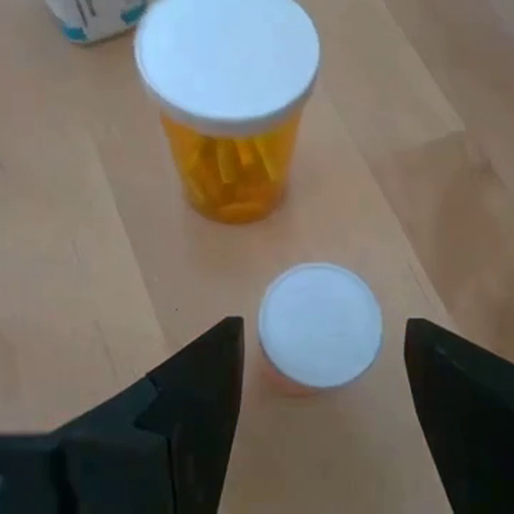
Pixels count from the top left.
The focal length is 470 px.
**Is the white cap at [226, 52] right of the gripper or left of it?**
left

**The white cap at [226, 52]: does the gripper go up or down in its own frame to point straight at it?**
up

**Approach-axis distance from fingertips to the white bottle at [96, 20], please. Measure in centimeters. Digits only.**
11

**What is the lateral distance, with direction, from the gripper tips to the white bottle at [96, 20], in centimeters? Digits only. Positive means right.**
-8

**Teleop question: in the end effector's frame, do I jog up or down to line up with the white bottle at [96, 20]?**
up

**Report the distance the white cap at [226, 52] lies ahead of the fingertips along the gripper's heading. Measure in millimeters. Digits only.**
26

